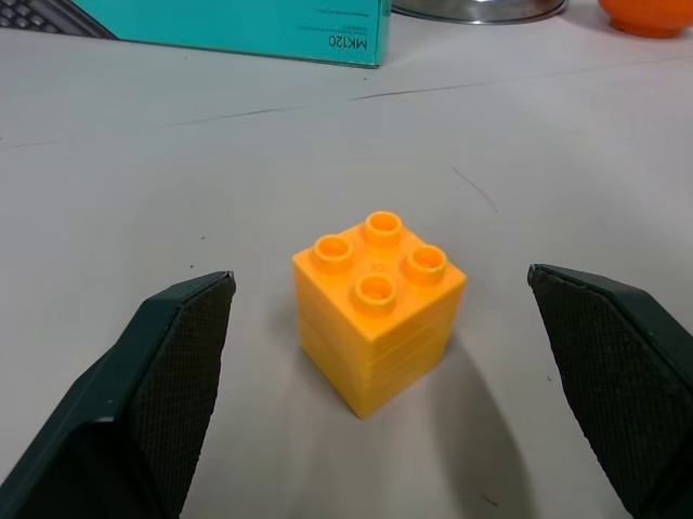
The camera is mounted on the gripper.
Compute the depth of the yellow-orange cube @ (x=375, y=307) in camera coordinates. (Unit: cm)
About 9.0 cm.
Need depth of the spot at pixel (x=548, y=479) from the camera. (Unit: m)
About 0.099 m.
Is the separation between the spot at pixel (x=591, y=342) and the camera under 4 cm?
No.
